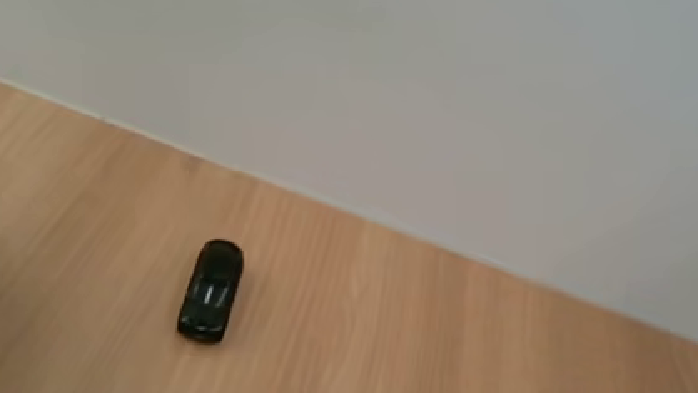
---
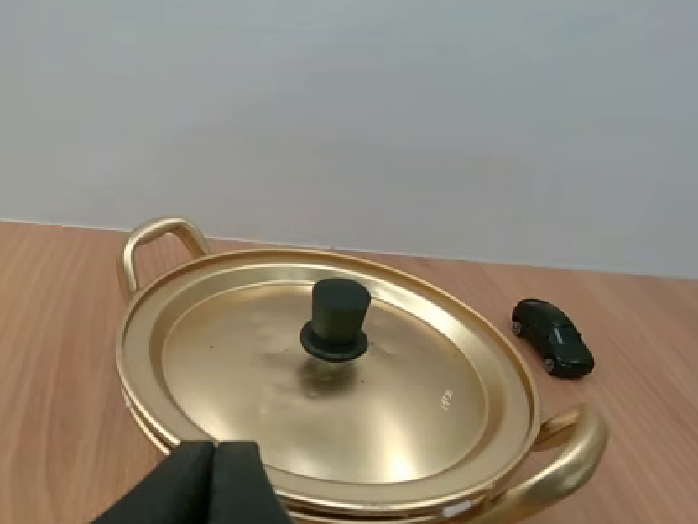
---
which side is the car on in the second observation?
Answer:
right
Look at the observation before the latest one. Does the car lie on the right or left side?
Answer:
left
